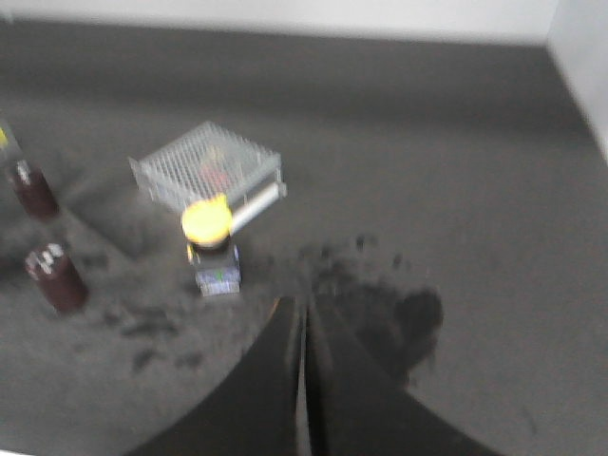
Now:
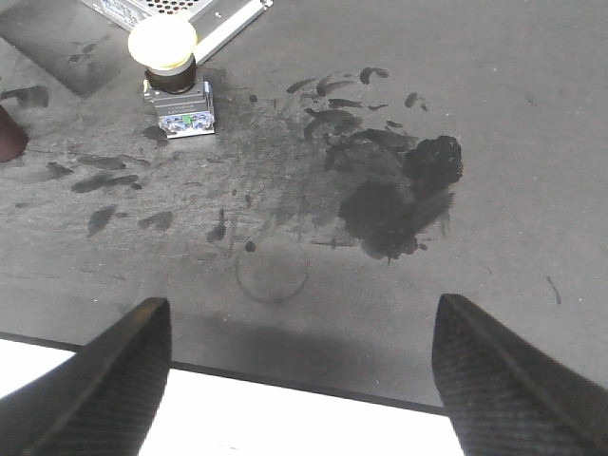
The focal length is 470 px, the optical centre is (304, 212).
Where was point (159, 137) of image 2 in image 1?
[195, 292]
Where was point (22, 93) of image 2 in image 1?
[88, 260]
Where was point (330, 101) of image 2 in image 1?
[332, 262]
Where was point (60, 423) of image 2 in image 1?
on the gripper
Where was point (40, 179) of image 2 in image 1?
[96, 326]
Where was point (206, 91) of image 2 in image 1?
[235, 256]
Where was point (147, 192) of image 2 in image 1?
[183, 336]
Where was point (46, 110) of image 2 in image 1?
[106, 272]
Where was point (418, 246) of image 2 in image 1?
[410, 381]
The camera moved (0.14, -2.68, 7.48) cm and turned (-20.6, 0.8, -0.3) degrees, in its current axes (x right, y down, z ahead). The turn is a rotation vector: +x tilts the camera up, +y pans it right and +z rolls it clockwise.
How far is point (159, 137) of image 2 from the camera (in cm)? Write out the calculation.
In image 1: (195, 292)
Lens distortion: small
Corrected for the turn = (195, 292) rotated by (20.6, -0.8, 0.3) degrees = (188, 121)
Parallax in x = 188 - 159 = 29 px
Pixels from centre = 188 - 304 = -116 px
Depth = (focal length * move right - pixels from centre * move ahead) / parallax = (470 * 0.14 - (-116) * 7.48) / 29 = (65.8 - (-867.68)) / 29 = 933.48 / 29 = 32.2 cm
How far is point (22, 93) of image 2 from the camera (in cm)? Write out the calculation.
In image 1: (88, 260)
Lens distortion: small
Corrected for the turn = (88, 260) rotated by (20.6, -0.8, 0.3) degrees = (74, 87)
Parallax in x = 74 - 22 = 52 px
Pixels from centre = 74 - 304 = -230 px
Depth = (focal length * move right - pixels from centre * move ahead) / parallax = (470 * 0.14 - (-230) * 7.48) / 52 = (65.8 - (-1720.4)) / 52 = 1786.2 / 52 = 34.4 cm
